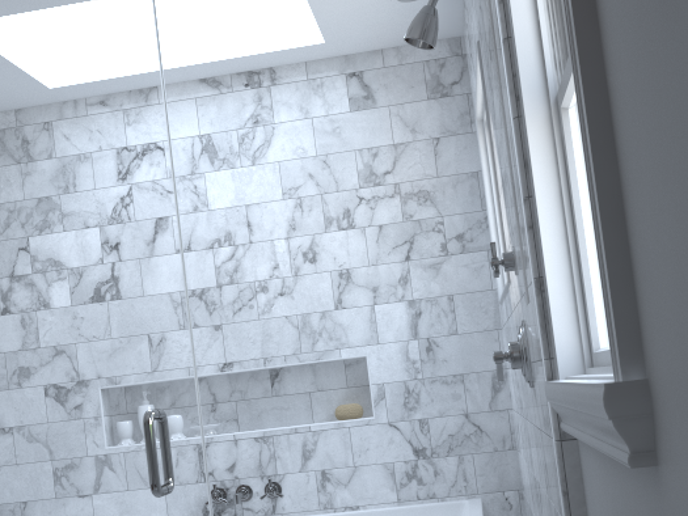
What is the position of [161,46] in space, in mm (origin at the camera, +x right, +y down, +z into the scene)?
(-1169, -1352, 7481)

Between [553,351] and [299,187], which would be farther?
[299,187]

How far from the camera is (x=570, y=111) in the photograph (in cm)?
341

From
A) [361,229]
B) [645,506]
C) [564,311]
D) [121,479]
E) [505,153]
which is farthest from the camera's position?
[361,229]

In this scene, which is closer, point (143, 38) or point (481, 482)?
point (481, 482)

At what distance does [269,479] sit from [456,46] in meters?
3.23

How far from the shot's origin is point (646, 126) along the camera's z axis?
110cm

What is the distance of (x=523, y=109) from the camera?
7.49 ft

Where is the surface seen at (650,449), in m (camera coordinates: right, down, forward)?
(0.34, 0.21, 1.29)

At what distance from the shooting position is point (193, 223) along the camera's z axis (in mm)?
7020

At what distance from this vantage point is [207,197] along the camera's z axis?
712cm

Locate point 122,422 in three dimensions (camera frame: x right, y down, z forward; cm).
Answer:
(-124, 92, 642)

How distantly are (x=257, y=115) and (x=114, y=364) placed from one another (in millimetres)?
1899

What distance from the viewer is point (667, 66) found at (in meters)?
0.98

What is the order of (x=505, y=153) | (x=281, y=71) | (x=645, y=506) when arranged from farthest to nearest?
(x=281, y=71), (x=505, y=153), (x=645, y=506)

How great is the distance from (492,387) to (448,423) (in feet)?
1.17

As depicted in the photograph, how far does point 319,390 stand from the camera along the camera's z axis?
21.7ft

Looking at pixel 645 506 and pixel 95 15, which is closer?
pixel 645 506

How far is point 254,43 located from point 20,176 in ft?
5.61

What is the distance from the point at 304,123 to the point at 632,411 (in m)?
6.24

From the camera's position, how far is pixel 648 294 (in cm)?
121

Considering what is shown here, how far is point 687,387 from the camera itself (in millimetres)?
1054

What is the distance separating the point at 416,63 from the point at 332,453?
275cm
